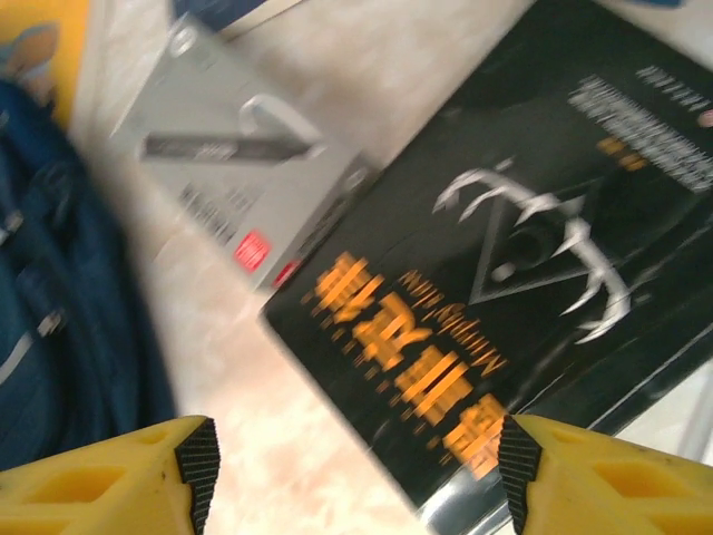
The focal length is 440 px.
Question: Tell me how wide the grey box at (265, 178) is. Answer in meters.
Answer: 0.079 m

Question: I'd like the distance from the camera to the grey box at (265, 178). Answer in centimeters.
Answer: 21.6 cm

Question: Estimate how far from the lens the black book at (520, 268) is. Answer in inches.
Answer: 7.2 in

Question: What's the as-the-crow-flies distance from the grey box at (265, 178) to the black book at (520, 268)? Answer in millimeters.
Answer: 126 mm

